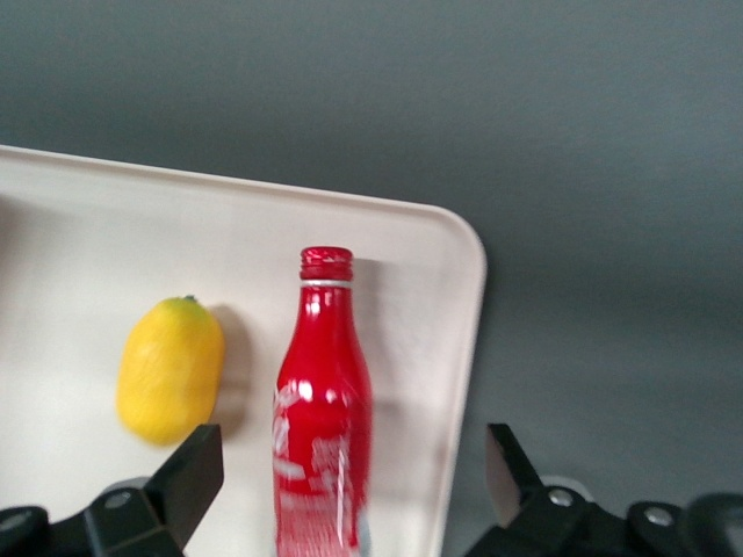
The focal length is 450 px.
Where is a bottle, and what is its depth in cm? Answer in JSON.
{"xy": [323, 385], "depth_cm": 22.1}
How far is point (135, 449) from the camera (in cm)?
28.5
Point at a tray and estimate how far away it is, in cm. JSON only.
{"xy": [105, 238], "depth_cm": 29.9}
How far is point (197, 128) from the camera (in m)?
0.302
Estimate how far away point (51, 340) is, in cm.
29.7
